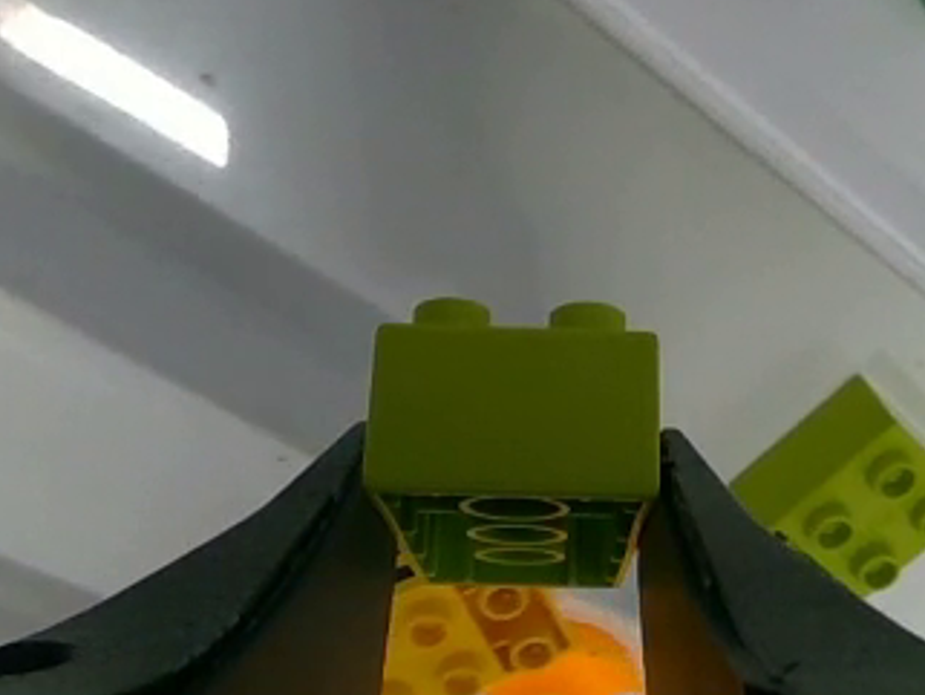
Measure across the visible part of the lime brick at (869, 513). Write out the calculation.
True size ≈ 3.7 cm
Endpoints: (792, 428), (913, 560)
Apparent size = √((913 - 792)² + (560 - 428)²) = 179 px
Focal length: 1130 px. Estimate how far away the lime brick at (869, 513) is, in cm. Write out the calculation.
Depth = focal length × true size / apparent size = 1130 × 3.7 / 179 = 23.4 cm
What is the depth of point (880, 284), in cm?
22.4
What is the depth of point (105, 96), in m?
0.180
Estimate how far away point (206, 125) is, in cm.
18.6
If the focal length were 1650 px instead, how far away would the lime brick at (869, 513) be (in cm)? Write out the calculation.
Depth = focal length × true size / apparent size = 1650 × 3.7 / 179 = 34.1 cm
